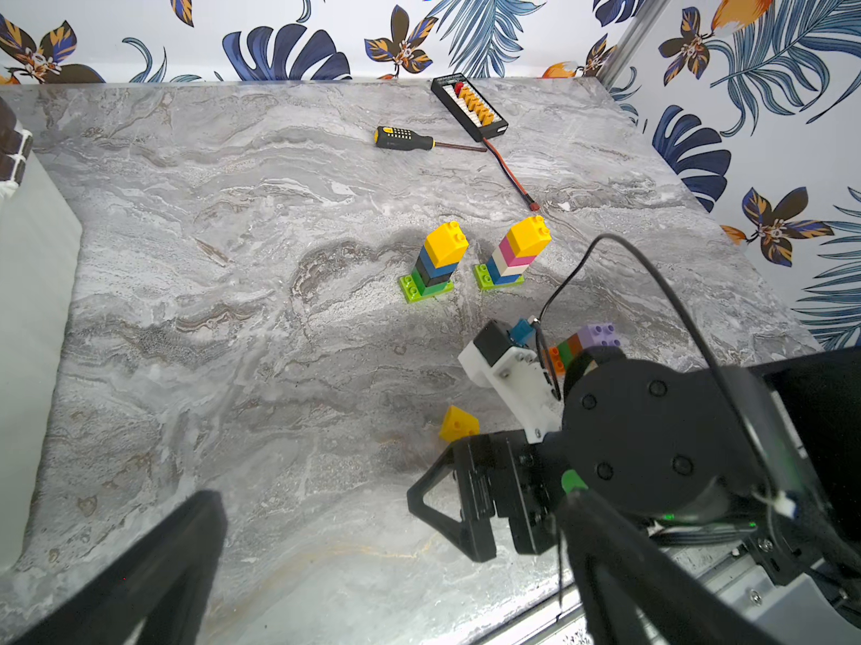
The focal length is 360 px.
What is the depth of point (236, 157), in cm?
49.6
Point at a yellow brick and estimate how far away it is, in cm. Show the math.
Position in the image: (447, 241)
Edge pixels: (428, 254), (464, 236)
Size in pixels = sqrt((464 - 428)^2 + (254 - 236)^2) = 40 px
True size: about 4.2 cm
Distance from the camera = focal length * true size / size in pixels = 360 * 4.2 / 40 = 37.8 cm
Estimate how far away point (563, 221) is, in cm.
56.5
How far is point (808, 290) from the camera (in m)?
0.61
